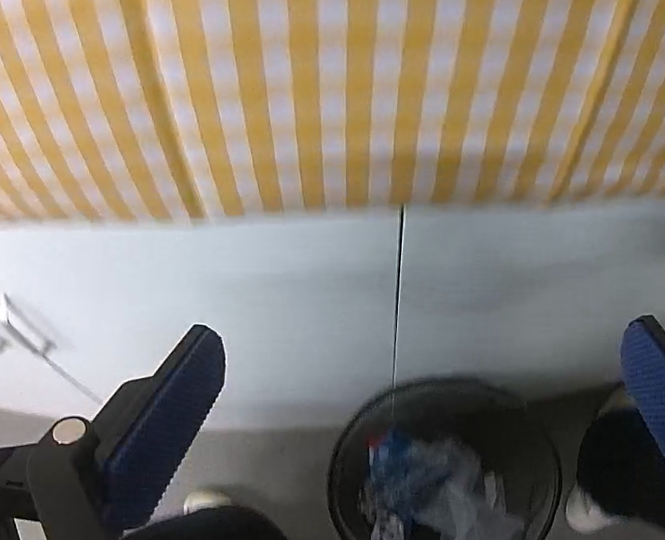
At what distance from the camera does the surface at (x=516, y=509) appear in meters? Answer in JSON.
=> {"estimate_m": 0.544}
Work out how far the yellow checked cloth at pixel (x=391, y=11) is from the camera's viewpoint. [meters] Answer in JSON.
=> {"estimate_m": 0.161}
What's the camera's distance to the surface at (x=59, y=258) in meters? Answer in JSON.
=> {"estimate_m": 0.339}
